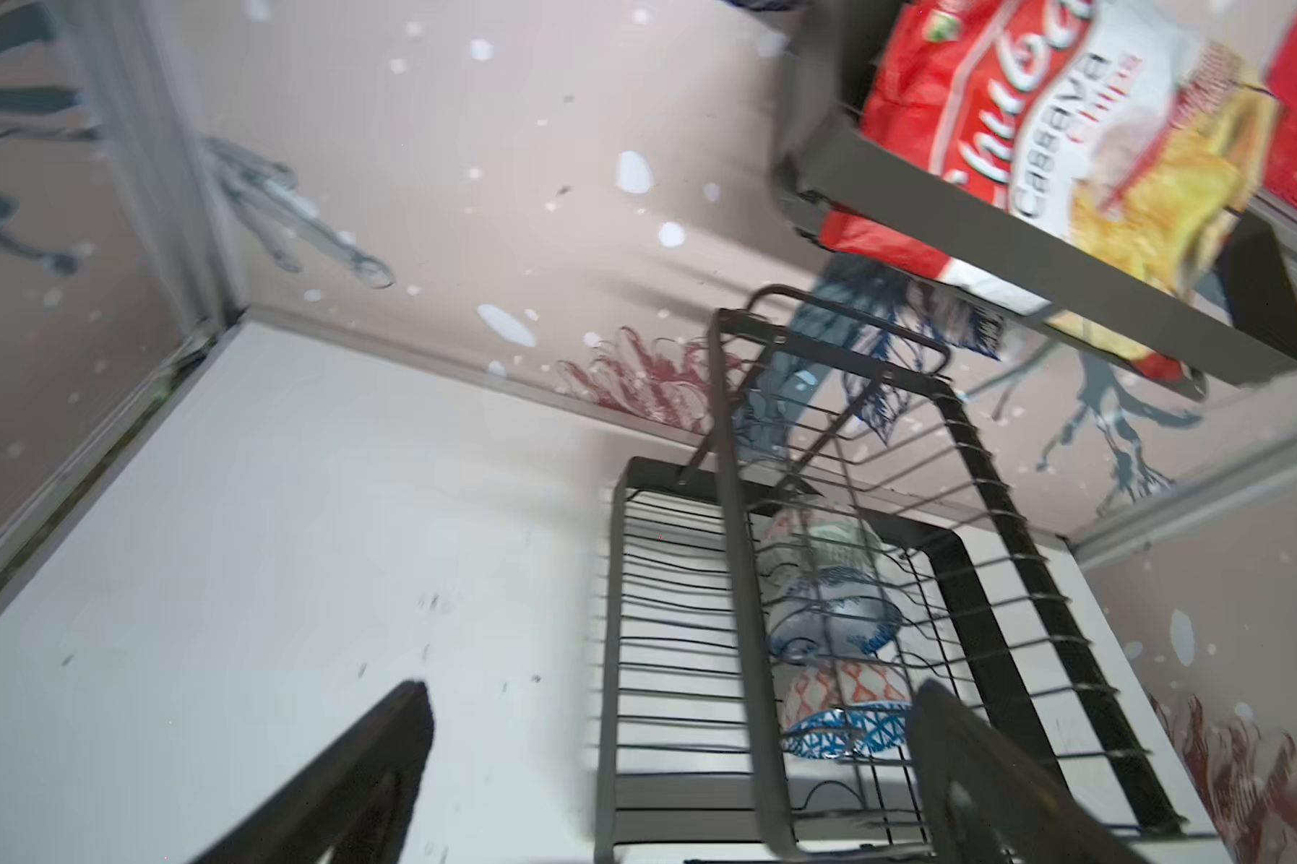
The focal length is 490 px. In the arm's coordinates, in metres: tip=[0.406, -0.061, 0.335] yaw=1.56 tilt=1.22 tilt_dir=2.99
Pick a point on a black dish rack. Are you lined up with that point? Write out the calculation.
Black dish rack: at (699, 778)
Spot straight below the gripper: (477, 838)
Offset right in the image ≈ 0.159 m
Offset up in the image ≈ 0.036 m
Image right, in the arm's axes = (cos(yaw), sin(yaw)) = (cos(1.56), sin(1.56)) = (0.011, 1.000)
Image up, in the arm's axes = (-sin(yaw), cos(yaw)) = (-1.000, 0.011)
Move = offset right · image right + offset up · image up = 0.159 · (0.011, 1.000) + 0.036 · (-1.000, 0.011) = (-0.034, 0.159) m
New position = tip + move = (0.406, -0.061) + (-0.034, 0.159) = (0.372, 0.098) m
Distance to move = √((-0.034)² + 0.159²) = 0.163 m
Lined up (within 0.02 m)? 0.163 ≥ 0.02, so no
